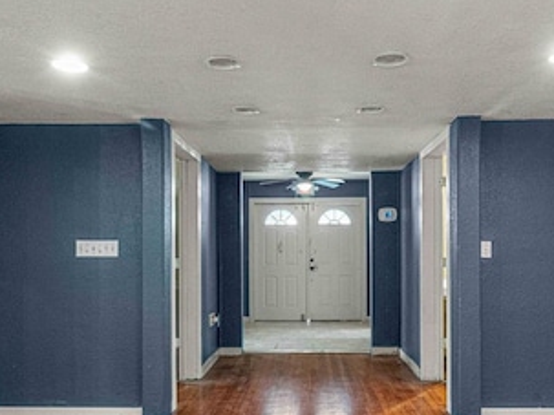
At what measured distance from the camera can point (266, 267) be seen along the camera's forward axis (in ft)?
37.6

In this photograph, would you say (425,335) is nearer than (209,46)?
No

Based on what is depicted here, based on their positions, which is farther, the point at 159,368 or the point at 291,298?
the point at 291,298

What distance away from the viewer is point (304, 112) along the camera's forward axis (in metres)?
4.49

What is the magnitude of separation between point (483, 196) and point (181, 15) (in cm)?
304

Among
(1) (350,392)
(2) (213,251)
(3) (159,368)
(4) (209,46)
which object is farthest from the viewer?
(2) (213,251)

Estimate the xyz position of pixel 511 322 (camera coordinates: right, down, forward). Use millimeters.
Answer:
(1822, 898, 4759)

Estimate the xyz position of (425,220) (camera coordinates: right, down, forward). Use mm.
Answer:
(1510, 138, 6337)

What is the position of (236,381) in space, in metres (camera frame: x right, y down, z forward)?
(-0.40, 1.77, 6.29)

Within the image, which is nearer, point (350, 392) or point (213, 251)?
point (350, 392)

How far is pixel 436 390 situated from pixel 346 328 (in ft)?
15.9

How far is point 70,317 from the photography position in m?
4.99

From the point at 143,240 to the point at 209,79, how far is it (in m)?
1.70

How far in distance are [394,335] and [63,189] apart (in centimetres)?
453

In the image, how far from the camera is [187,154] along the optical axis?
6.07 meters

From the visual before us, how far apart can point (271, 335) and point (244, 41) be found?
7275mm

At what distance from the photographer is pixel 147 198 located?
16.2 feet

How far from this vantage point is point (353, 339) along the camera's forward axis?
9.15m

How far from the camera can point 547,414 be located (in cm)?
465

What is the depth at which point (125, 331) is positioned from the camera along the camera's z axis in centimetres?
495

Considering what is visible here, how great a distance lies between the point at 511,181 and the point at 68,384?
3821 millimetres

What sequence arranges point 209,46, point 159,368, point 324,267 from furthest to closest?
1. point 324,267
2. point 159,368
3. point 209,46

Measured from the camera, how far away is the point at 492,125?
194 inches
